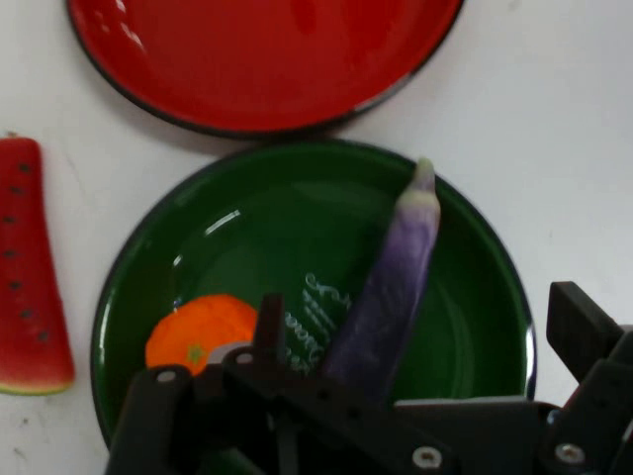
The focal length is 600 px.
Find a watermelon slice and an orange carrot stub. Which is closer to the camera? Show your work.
Watermelon slice: pixel (31, 287), depth ≈ 32.2 cm
Orange carrot stub: pixel (198, 332), depth ≈ 28.4 cm
Comparison: 28.4 < 32.2
Closer to the camera: orange carrot stub
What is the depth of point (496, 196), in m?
0.340
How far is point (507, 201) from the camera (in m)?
0.339
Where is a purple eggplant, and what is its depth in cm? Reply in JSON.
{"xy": [391, 281], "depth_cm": 29.5}
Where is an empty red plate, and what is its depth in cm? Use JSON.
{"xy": [257, 58], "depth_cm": 35.7}
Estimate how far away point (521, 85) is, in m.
0.355
